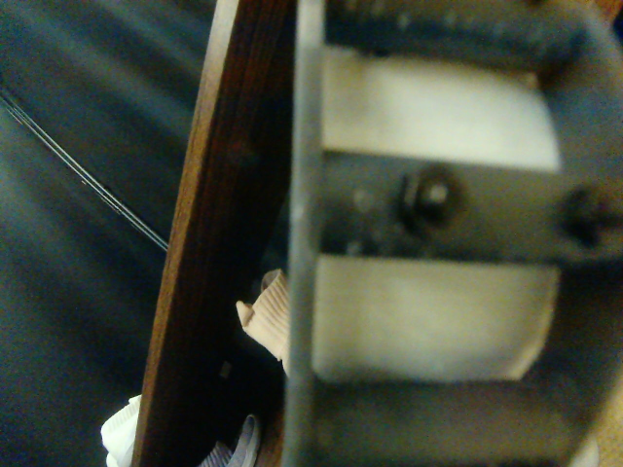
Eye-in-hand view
Tell me if the spot at pixel (218,446) is nearer to the camera than 100 millimeters. nope
